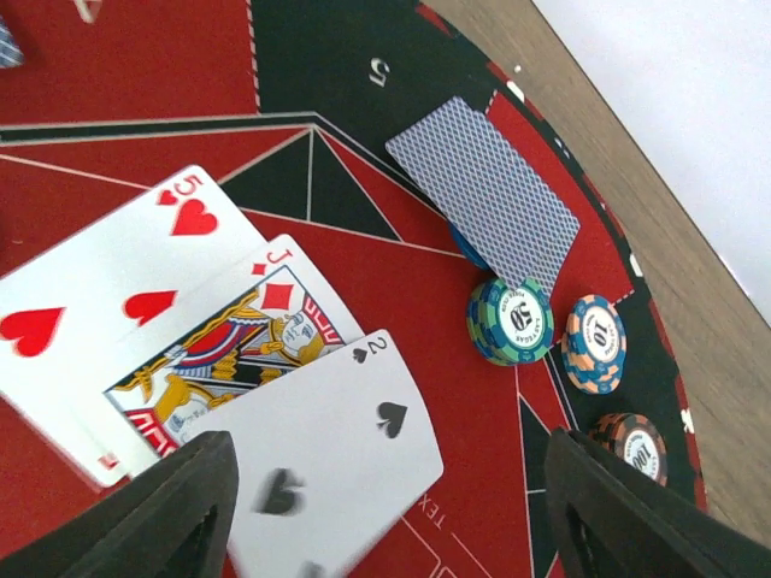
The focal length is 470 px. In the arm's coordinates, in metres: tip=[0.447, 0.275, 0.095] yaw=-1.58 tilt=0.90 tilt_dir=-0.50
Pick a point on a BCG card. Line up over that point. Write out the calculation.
BCG card: pixel (335, 440)
Going straight down, the gripper lands at: (282, 452)
Gap right in the image ≈ 0.018 m
Gap up in the image ≈ 0.003 m
Image right, in the arm's axes = (cos(yaw), sin(yaw)) = (cos(-1.58), sin(-1.58)) = (-0.009, -1.000)
Image up, in the arm's axes = (-sin(yaw), cos(yaw)) = (1.000, -0.009)
Move = gap right · image right + gap up · image up = 0.018 · (-0.009, -1.000) + 0.003 · (1.000, -0.009) = (0.003, -0.018) m
Target = tip + move = (0.447, 0.275) + (0.003, -0.018) = (0.450, 0.257) m
Length of the move = √(0.003² + (-0.018)²) = 0.018 m
Already lined up (within 0.02 m)? 0.018 < 0.02, so yes
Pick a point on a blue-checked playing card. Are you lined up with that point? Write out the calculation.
Blue-checked playing card: pixel (455, 155)
Going straight down, the gripper lands at: (282, 452)
Gap right in the image ≈ 0.071 m
Gap up in the image ≈ 0.131 m
Image right, in the arm's axes = (cos(yaw), sin(yaw)) = (cos(-1.58), sin(-1.58)) = (-0.009, -1.000)
Image up, in the arm's axes = (-sin(yaw), cos(yaw)) = (1.000, -0.009)
Move = gap right · image right + gap up · image up = 0.071 · (-0.009, -1.000) + 0.131 · (1.000, -0.009) = (0.130, -0.072) m
Target = tip + move = (0.447, 0.275) + (0.130, -0.072) = (0.577, 0.203) m
Length of the move = √(0.130² + (-0.072)²) = 0.149 m
Lined up (within 0.02 m)? 0.149 ≥ 0.02, so no
